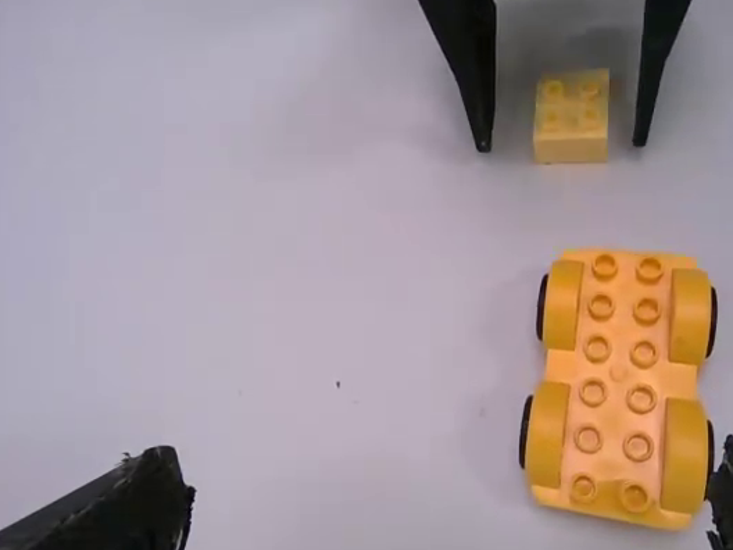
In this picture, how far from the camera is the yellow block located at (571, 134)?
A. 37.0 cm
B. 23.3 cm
B.
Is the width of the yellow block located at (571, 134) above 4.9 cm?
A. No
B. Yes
A.
